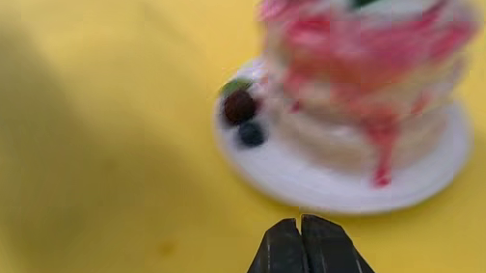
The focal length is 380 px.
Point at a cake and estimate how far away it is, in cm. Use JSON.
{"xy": [359, 80], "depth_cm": 13.8}
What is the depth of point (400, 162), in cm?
16.1
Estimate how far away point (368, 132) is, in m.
0.15
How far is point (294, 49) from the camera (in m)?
0.14
